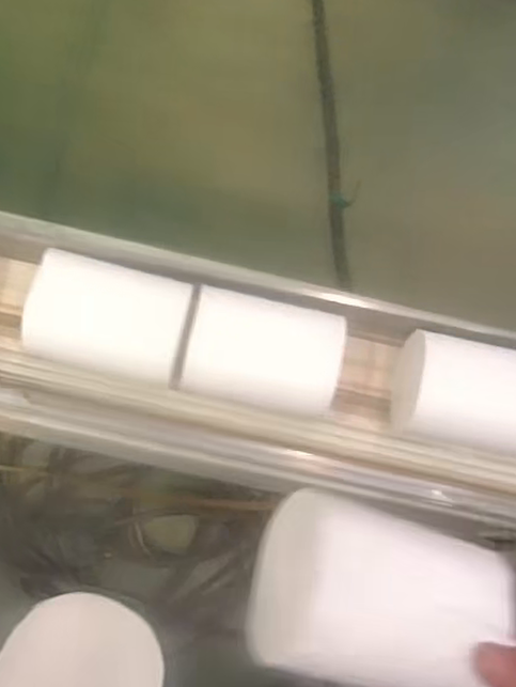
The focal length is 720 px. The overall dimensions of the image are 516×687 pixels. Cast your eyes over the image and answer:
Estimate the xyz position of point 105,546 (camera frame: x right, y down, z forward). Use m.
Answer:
(-0.335, 0.446, 1.545)

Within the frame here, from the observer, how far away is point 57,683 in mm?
337

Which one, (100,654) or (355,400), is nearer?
(100,654)

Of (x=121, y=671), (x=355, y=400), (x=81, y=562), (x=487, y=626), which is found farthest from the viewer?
(x=81, y=562)

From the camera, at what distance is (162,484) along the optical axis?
1.592m

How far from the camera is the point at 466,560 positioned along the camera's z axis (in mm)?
402

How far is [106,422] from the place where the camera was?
2.182 feet

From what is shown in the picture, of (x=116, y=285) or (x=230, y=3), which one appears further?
(x=230, y=3)

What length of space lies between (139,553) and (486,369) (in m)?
1.125

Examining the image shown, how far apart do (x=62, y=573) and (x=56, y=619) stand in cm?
126.5

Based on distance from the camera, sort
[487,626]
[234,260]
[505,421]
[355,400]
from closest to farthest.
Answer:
[487,626] → [505,421] → [355,400] → [234,260]

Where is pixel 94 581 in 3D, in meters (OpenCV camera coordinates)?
(-0.354, 0.516, 1.518)

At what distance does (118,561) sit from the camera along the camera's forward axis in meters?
1.542

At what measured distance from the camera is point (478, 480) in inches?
25.33

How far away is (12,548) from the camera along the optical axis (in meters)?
1.553

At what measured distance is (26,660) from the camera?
1.106ft

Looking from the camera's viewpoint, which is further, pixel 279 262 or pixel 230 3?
pixel 230 3

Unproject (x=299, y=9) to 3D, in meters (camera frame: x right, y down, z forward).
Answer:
(0.113, -0.906, 2.019)

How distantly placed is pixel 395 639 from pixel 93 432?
37.7 centimetres

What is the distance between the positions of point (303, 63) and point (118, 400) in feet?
5.039

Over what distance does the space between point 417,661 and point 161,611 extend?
124.1 cm

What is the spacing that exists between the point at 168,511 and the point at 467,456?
105.1 cm

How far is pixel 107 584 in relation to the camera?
1521 mm
